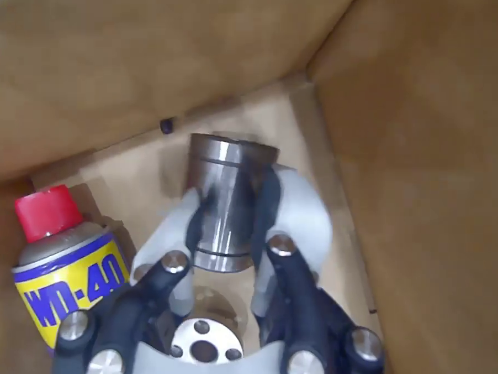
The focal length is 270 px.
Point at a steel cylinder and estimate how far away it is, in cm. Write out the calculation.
Location: (225, 169)
Endpoints: (210, 270), (235, 139)
Size in pixels = sqrt((235 - 210)**2 + (270 - 139)**2) = 133 px
Real size ~ 6.8 cm
Distance from the camera = focal length * real size / size in pixels = 270 * 6.8 / 133 = 13.8 cm
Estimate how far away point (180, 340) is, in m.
0.181
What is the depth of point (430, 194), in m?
0.081
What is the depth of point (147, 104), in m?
0.118
